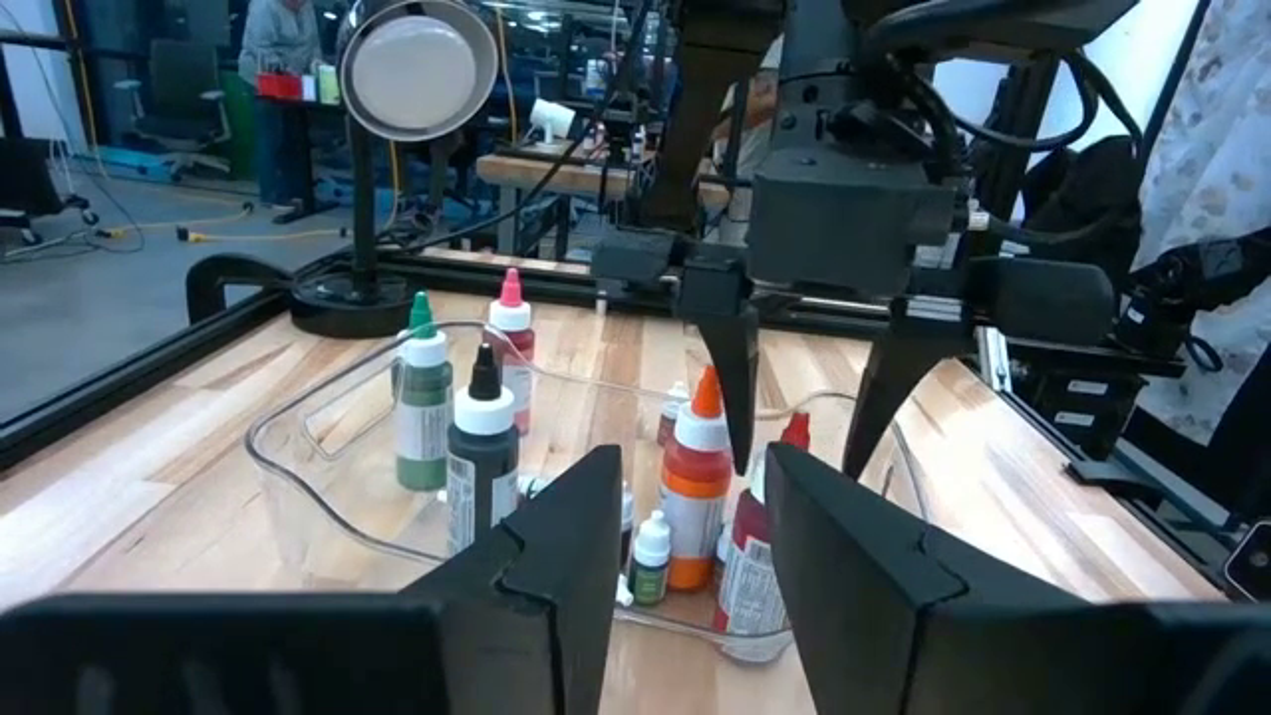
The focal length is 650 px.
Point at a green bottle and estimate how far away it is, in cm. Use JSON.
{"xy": [425, 374], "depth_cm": 36.5}
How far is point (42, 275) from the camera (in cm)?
282.9
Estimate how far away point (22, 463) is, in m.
0.37
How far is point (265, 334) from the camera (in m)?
0.59
